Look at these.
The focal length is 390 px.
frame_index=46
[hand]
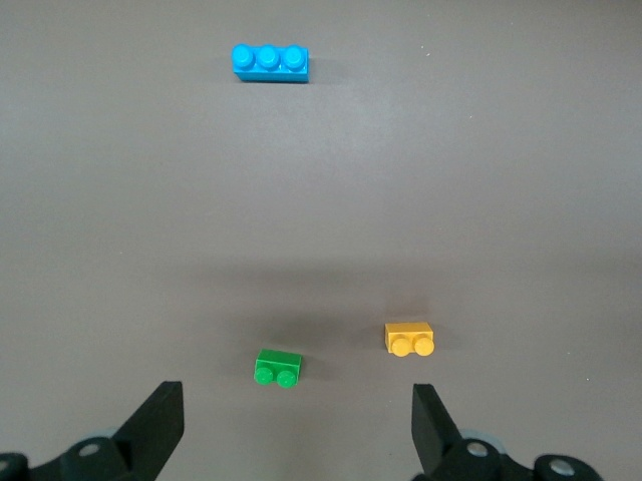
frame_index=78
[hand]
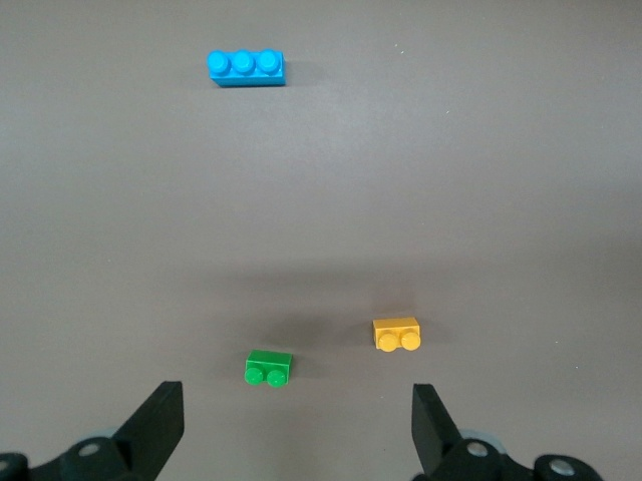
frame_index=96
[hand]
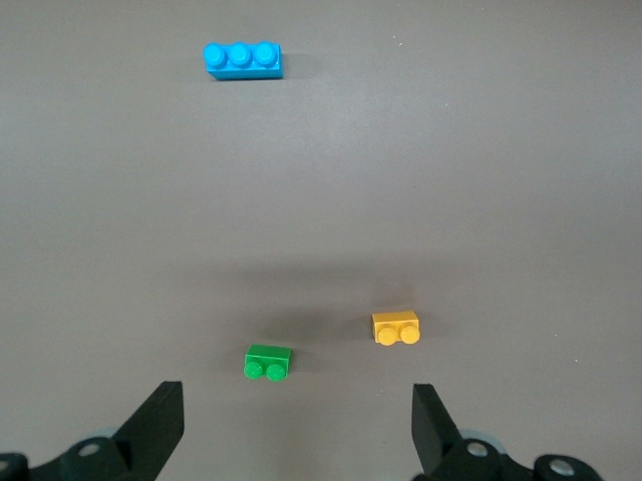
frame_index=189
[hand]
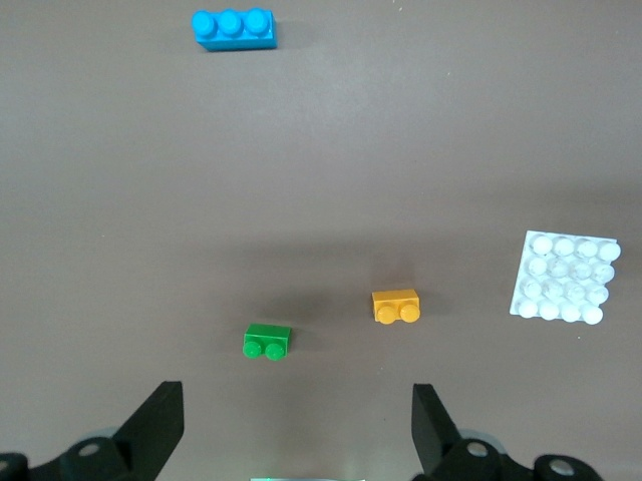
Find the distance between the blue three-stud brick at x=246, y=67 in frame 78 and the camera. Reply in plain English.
The blue three-stud brick at x=246, y=67 in frame 78 is at a depth of 19.0 inches.
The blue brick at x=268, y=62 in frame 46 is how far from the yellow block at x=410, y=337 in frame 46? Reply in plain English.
The yellow block at x=410, y=337 in frame 46 and the blue brick at x=268, y=62 in frame 46 sit about 16.0 inches from each other.
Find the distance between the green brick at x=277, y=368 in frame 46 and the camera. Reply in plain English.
The green brick at x=277, y=368 in frame 46 is at a depth of 21.5 inches.
